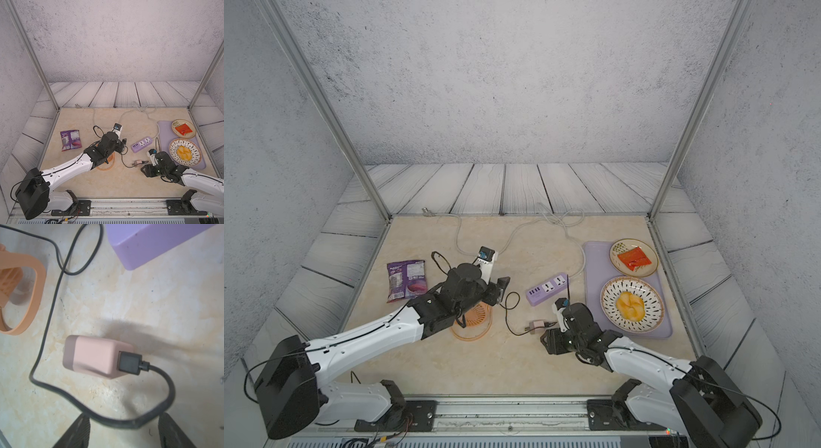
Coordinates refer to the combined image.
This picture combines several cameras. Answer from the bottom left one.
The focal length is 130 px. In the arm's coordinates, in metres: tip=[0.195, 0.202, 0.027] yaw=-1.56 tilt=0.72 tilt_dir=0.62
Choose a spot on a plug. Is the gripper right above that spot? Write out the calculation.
Plug: pixel (95, 357)
Where the gripper would land: (132, 406)
Offset right in the image: about -0.010 m
Offset up in the image: about 0.039 m
Image right, in the arm's axes = (cos(yaw), sin(yaw)) = (cos(-1.56), sin(-1.56)) = (0.011, -1.000)
Image up, in the arm's axes = (-sin(yaw), cos(yaw)) = (1.000, 0.011)
Move = offset right * image right + offset up * image up = -0.010 * (0.011, -1.000) + 0.039 * (1.000, 0.011) = (0.039, 0.010) m
New position = tip + move = (0.195, 0.202) + (0.039, 0.010) = (0.234, 0.212) m
Distance to move = sqrt(0.039^2 + 0.010^2) = 0.040 m
Lined up (within 0.02 m)? 0.040 >= 0.02, so no
